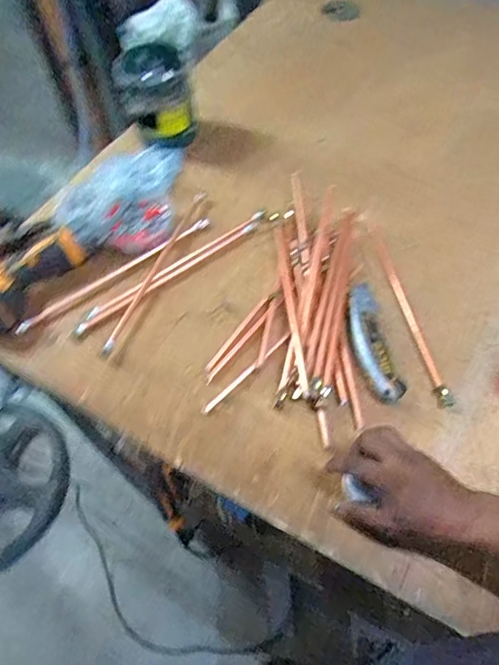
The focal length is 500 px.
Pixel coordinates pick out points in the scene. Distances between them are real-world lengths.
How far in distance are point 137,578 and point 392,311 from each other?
96.3cm

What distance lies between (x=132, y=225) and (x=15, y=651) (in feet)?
3.46

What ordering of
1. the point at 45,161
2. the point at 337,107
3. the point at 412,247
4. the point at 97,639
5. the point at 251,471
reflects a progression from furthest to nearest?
the point at 45,161 > the point at 97,639 > the point at 337,107 > the point at 412,247 > the point at 251,471

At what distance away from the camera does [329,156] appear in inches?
32.14

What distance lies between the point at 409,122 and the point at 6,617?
55.87 inches

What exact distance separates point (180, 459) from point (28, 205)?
1857 millimetres

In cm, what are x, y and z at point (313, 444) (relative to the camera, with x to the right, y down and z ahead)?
(7.2, 12.7, 56.4)

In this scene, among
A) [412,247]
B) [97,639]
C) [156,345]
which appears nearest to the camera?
[156,345]

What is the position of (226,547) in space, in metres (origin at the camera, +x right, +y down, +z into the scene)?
(-0.056, 0.524, 1.209)

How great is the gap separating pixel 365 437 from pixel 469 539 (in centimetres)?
12.9

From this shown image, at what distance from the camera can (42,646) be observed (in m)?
1.15

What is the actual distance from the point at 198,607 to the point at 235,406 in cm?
81.3

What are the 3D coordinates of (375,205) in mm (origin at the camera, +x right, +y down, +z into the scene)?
(193, -194, 759)

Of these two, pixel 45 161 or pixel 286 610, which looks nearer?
pixel 286 610

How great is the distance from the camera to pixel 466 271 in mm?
686

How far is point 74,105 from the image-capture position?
1.81 metres

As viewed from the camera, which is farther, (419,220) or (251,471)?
(419,220)

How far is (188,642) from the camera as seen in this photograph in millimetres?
1147

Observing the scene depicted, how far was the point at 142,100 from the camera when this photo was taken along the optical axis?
780 millimetres

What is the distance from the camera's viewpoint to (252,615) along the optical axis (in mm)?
1159

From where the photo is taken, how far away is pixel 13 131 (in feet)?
6.11

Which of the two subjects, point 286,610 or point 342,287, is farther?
point 286,610

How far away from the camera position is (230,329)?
0.64 metres
